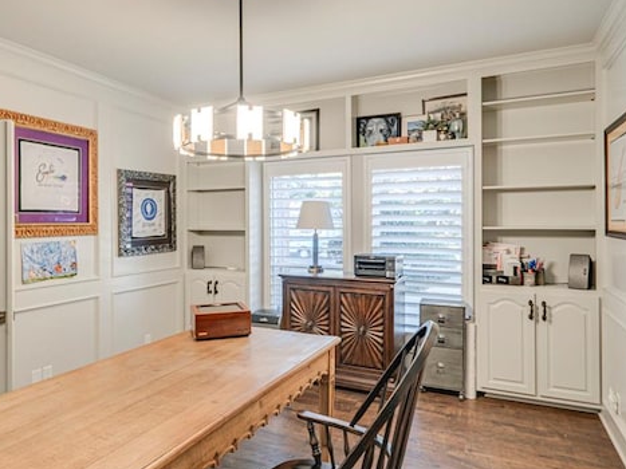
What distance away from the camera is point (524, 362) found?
11.9ft

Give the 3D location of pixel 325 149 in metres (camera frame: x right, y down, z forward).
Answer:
(0.11, -0.82, 4.42)

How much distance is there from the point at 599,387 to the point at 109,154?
422 centimetres

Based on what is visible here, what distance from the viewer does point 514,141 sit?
3762 millimetres

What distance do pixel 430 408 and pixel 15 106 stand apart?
374 centimetres

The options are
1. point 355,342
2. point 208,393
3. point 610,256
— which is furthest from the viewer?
point 355,342

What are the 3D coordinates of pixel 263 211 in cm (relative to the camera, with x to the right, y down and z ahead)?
(-51, -24, 461)

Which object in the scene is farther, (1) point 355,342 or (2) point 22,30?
(1) point 355,342

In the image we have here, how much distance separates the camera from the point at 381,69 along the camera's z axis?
3813 millimetres

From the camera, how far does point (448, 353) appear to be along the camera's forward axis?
3.74 meters

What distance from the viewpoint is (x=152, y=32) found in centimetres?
293

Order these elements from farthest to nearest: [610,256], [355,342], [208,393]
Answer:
[355,342]
[610,256]
[208,393]

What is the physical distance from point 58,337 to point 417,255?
9.80ft

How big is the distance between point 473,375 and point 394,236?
1.27 metres

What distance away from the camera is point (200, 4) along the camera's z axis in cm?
256

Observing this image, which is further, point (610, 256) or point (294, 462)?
point (610, 256)

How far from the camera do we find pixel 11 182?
8.18 ft

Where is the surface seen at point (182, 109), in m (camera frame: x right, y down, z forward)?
(-1.39, -1.34, 4.79)

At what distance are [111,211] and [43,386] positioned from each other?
2.54 meters

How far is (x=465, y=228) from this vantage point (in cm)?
380

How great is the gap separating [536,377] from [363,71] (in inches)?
108

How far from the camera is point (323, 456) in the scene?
256cm

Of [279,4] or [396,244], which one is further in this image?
[396,244]
